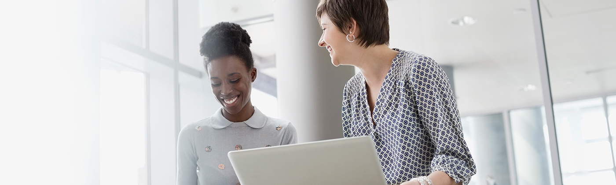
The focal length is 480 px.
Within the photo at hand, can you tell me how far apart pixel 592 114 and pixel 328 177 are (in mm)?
2261

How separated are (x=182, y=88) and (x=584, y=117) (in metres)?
2.23

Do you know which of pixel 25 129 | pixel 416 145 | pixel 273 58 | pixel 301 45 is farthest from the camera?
pixel 273 58

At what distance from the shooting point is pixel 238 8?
345 centimetres

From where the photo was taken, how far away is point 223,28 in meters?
1.62

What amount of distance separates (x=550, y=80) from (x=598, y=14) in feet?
1.43

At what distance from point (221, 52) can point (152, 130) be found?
894mm

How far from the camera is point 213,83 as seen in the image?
5.29 feet

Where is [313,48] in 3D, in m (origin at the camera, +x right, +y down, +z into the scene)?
(0.03, -0.24, 2.54)

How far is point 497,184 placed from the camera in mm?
4703

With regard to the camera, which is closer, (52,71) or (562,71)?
(52,71)

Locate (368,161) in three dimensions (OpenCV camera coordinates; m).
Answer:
(0.13, 0.15, 1.01)

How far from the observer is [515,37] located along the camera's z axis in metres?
3.38

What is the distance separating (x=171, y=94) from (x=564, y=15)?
2228mm

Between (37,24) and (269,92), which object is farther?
(269,92)

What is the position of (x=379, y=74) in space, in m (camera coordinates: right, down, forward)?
(0.22, -0.06, 1.44)

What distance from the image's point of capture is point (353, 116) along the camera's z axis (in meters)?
1.52

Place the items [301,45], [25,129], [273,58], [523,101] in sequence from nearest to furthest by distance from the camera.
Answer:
[25,129], [301,45], [523,101], [273,58]

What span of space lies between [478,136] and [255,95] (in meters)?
2.74

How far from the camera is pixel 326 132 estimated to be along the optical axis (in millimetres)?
2500

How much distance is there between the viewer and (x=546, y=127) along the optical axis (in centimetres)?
312

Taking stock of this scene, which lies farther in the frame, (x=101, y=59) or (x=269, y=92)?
(x=269, y=92)

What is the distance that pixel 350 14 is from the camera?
55.7 inches
